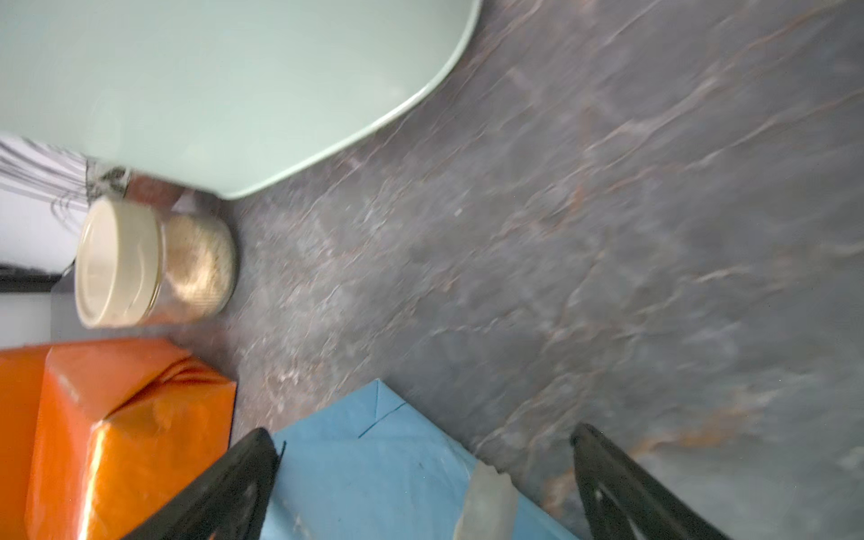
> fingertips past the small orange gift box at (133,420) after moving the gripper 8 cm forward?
Yes
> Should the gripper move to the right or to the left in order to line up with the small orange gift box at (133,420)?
left
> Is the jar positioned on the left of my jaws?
Yes
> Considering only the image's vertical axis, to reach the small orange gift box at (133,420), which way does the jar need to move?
down
